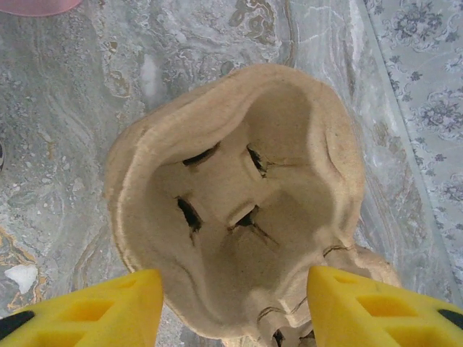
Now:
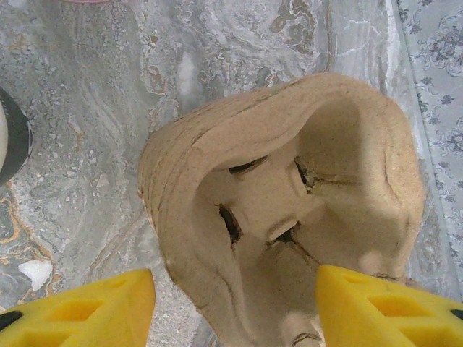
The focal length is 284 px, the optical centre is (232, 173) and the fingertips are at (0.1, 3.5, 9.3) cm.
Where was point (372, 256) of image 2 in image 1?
[325, 230]
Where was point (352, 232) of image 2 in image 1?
[306, 210]
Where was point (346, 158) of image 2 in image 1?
[292, 142]
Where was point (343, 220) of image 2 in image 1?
[297, 199]
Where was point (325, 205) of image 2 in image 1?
[280, 187]
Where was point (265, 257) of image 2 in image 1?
[227, 242]
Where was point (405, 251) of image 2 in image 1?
[352, 222]
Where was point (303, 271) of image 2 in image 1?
[262, 251]
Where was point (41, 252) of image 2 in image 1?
[25, 257]
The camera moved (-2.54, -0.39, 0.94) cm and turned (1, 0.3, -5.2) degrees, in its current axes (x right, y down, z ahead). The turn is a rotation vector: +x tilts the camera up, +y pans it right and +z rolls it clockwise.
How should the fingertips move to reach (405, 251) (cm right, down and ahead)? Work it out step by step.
Same point in image 1: (352, 222)
Lens distortion: small
With the camera's turn undone = (352, 222) rotated by (-1, -0.3, 5.2) degrees = (346, 238)
Disparity in x = 346 - 405 = -59 px
Pixels from centre = 346 - 232 = 114 px
Depth = (focal length * move right - pixels from centre * move ahead) / disparity = (284 * (-2.54) - 114 * 0.94) / (-59) = (-721.36 - 107.16) / (-59) = -828.52 / (-59) = 14.0 cm
Right of the camera: about 8.7 cm
Down from the camera: about 3.9 cm
Offset = (right, down, depth) - fingertips = (8.7, 3.9, 14.0) - (0.1, 3.5, 9.3) = (8.6, 0.4, 4.7) cm
Between the fingers? no
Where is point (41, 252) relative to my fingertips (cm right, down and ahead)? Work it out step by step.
Same point in image 1: (25, 257)
Lens distortion: small
With the camera's turn undone = (25, 257) rotated by (-1, -0.3, 5.2) degrees = (15, 243)
Disparity in x = 15 - 41 = -26 px
Pixels from centre = 15 - 232 = -217 px
Depth = (focal length * move right - pixels from centre * move ahead) / disparity = (284 * (-2.54) - (-217) * 0.94) / (-26) = (-721.36 - (-203.98)) / (-26) = -517.38 / (-26) = 19.9 cm
Right of the camera: about -13.6 cm
Down from the camera: about 5.6 cm
Offset = (right, down, depth) - fingertips = (-13.6, 5.6, 19.9) - (0.1, 3.5, 9.3) = (-13.7, 2.1, 10.6) cm
Between the fingers? no
